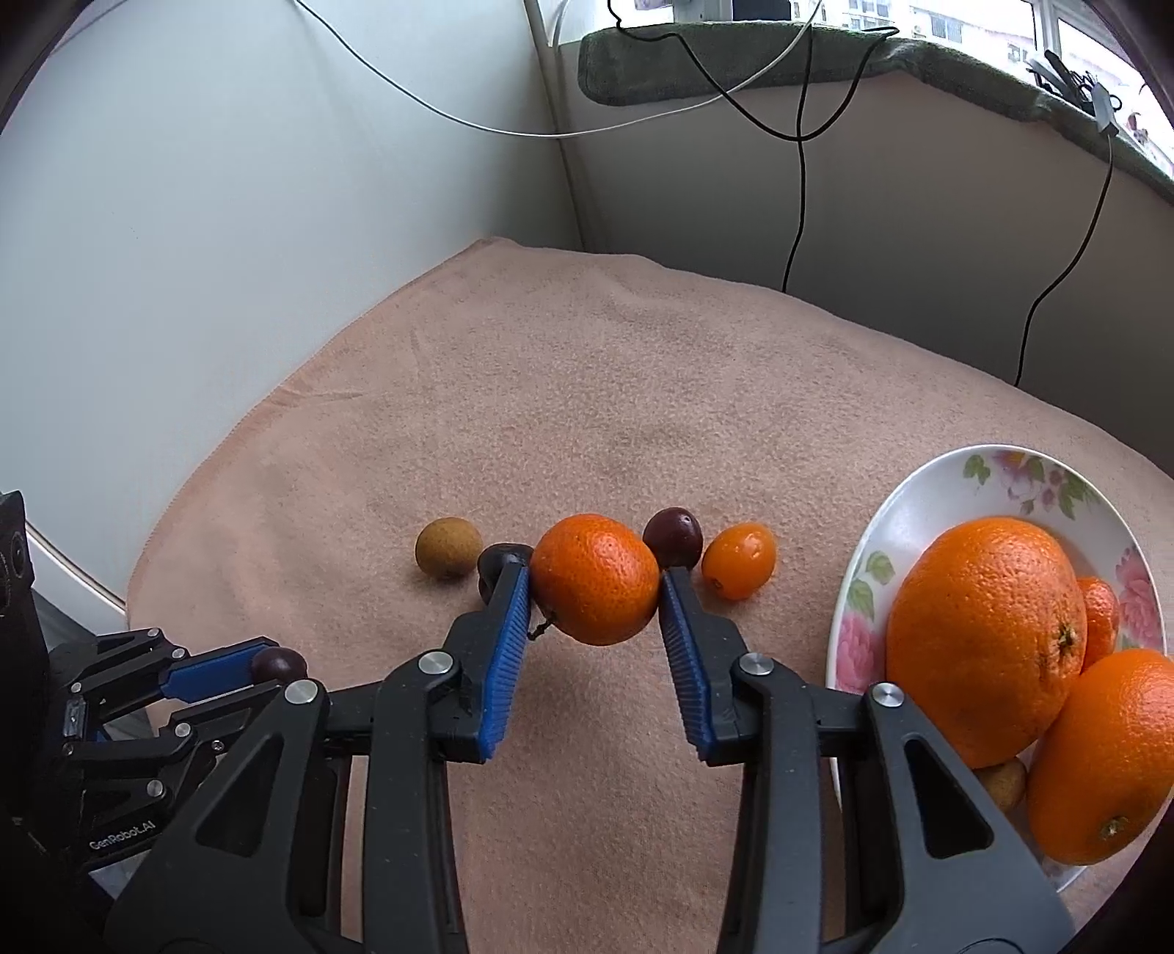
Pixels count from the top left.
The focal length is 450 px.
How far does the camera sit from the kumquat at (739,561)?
139 mm.

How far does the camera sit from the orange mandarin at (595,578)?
107 mm.

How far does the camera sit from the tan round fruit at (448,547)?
165 mm.

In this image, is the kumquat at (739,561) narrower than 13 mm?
No.

